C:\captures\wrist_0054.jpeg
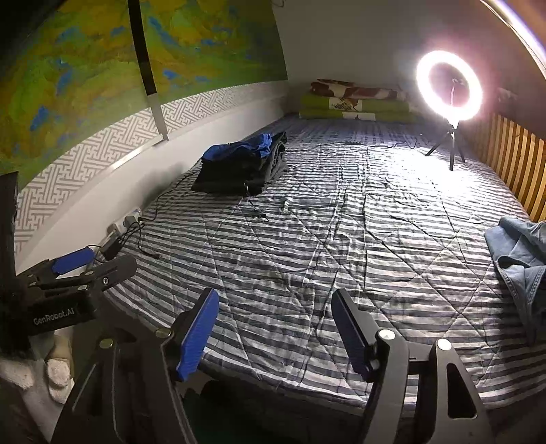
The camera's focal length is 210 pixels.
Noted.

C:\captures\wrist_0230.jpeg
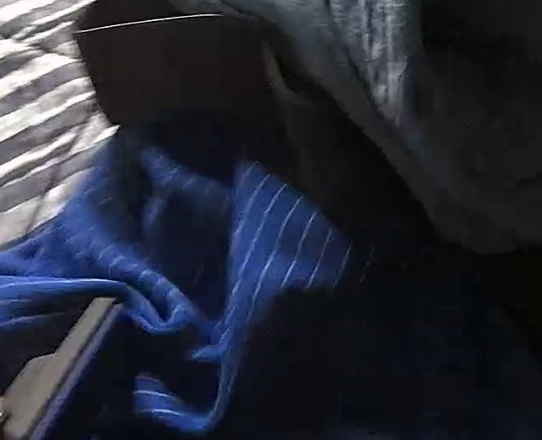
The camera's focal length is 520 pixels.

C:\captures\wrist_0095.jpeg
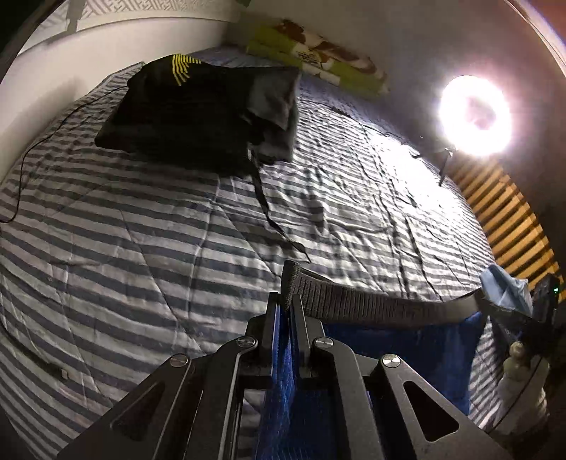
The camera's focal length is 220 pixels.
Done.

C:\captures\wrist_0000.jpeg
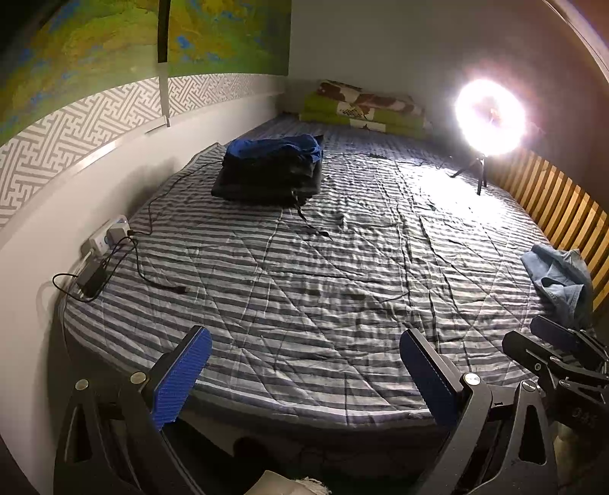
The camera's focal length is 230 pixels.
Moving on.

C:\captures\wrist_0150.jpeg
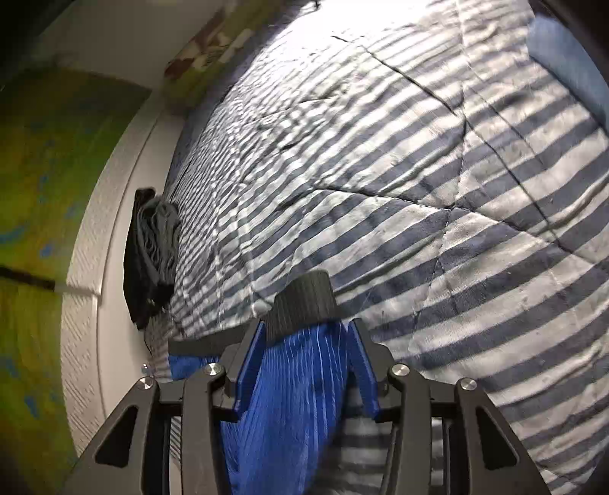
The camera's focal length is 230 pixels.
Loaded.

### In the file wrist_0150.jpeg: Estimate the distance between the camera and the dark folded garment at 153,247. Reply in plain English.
Roughly 16 in from the viewpoint.

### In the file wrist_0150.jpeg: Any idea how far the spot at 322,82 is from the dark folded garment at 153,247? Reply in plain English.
Roughly 17 in.

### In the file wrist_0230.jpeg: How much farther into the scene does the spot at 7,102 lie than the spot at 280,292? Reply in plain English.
The spot at 7,102 is farther by 3 in.

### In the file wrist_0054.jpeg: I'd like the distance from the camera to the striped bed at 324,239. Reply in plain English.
It's roughly 16 in from the lens.

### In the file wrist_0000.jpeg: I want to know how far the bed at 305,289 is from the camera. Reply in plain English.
I'd estimate 14 in.

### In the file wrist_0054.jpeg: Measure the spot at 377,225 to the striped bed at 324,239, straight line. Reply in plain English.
~5 in

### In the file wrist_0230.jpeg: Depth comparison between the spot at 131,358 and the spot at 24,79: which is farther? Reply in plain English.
It's the spot at 24,79.

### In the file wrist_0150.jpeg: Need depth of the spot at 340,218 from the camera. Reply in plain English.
Depth: 6 in.

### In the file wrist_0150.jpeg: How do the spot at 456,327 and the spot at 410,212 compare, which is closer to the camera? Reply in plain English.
The spot at 456,327 sits closer.

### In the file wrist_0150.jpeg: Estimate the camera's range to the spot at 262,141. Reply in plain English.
I'd estimate 10 in.

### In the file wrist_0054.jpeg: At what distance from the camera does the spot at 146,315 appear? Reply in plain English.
The camera is 13 in from the spot at 146,315.

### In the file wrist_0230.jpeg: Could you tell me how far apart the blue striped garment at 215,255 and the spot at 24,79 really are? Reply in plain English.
About 5 in.

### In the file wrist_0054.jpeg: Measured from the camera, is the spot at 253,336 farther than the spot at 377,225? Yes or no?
No

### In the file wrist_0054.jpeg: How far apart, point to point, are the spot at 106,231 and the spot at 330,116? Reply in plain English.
About 60 in, straight-line.

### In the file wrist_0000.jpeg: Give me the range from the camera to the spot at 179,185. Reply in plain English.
The spot at 179,185 sits about 25 in away.

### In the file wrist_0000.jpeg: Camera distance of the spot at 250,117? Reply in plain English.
It's roughly 46 in from the lens.

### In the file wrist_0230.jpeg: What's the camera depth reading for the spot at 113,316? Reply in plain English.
About 4 in from the camera.

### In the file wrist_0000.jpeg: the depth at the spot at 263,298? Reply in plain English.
That's 14 in.

